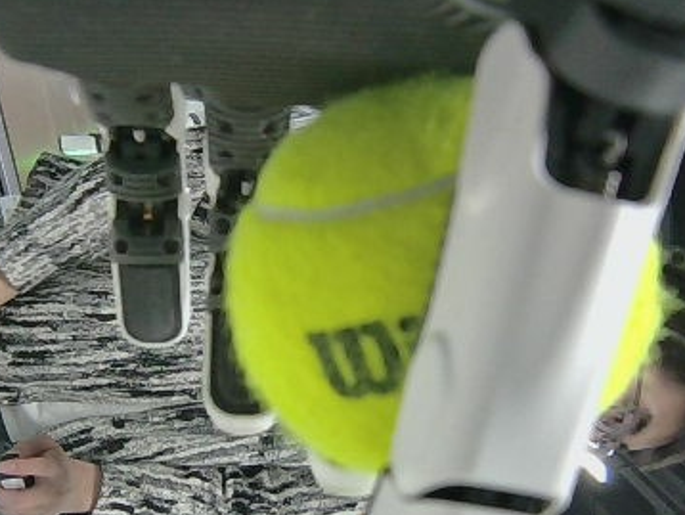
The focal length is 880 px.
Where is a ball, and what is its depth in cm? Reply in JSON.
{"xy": [341, 226], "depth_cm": 9.6}
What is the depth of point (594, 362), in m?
0.078
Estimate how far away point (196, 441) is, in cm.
116.0
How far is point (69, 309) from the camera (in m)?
1.139
